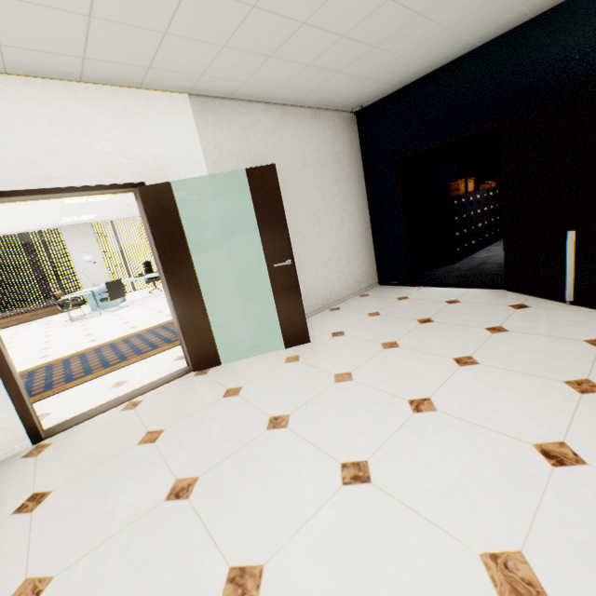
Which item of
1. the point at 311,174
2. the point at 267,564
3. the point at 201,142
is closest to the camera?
the point at 267,564

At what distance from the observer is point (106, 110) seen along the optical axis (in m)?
2.83

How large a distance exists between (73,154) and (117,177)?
14.5 inches

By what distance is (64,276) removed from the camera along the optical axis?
5575cm

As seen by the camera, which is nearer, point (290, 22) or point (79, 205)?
point (290, 22)

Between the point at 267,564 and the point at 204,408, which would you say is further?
the point at 204,408

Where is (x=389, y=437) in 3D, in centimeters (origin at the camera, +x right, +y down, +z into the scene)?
(59, 89, 191)

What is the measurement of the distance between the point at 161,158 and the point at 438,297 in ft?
13.0

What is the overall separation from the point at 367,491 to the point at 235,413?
1.30 metres

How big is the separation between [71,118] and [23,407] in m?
2.57

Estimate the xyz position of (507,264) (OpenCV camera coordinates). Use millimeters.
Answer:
(2753, -435, 3924)

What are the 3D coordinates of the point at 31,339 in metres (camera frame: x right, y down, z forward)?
(-6.45, 1.00, 7.20)

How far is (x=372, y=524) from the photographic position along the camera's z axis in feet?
4.58

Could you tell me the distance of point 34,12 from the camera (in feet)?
6.18

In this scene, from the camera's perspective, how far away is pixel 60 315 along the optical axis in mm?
10227

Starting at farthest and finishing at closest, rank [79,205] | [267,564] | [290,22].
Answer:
1. [79,205]
2. [290,22]
3. [267,564]

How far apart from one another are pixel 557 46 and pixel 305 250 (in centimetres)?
348

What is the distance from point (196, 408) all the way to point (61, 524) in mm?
1109

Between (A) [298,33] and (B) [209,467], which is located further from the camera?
(A) [298,33]

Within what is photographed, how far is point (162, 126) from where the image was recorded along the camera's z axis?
3.14 meters

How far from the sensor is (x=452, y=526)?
1.32 m

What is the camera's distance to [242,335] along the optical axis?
390 cm

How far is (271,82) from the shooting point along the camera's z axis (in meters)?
3.39
